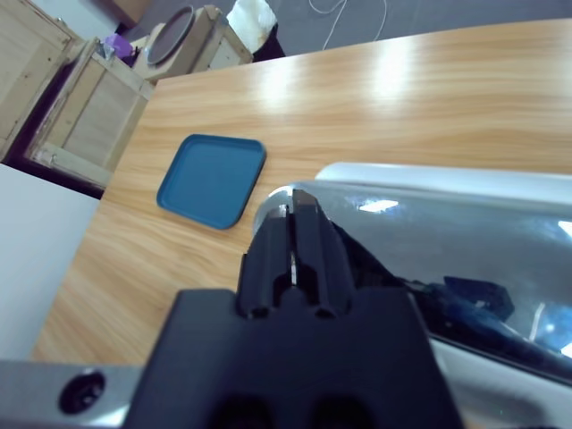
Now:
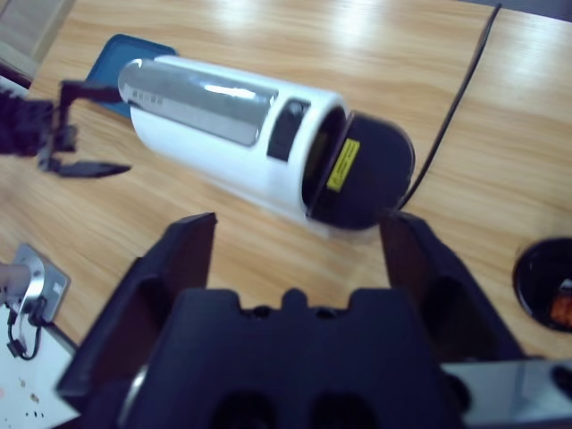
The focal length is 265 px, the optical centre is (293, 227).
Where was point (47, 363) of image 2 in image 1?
out of view
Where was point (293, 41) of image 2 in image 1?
[423, 100]
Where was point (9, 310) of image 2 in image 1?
out of view
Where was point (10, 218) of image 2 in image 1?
[75, 353]
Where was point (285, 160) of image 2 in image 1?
out of view
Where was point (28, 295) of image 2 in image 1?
out of view
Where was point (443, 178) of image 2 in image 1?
out of view
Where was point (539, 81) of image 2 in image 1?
out of view
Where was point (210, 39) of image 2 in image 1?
[300, 120]
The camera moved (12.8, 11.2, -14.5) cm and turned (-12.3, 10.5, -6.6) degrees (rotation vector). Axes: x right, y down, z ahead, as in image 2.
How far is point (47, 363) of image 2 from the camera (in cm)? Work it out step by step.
Same point in image 1: out of view, so can't triangulate
Depth ≈ 51.8 cm
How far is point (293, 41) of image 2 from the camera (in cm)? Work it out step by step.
Same point in image 1: (423, 100)
Lens distortion: small
Without the rotation = (423, 100) rotated by (12.3, -10.5, 6.6) degrees = (397, 50)
Parallax in x = 397 - 293 = 104 px
Pixels from centre = 397 - 293 = 104 px
Depth = (focal length * move right - pixels from centre * move ahead) / parallax = (265 * 12.8 - 104 * (-14.5)) / 104 = (3392 - (-1508)) / 104 = 4900 / 104 = 47.1 cm
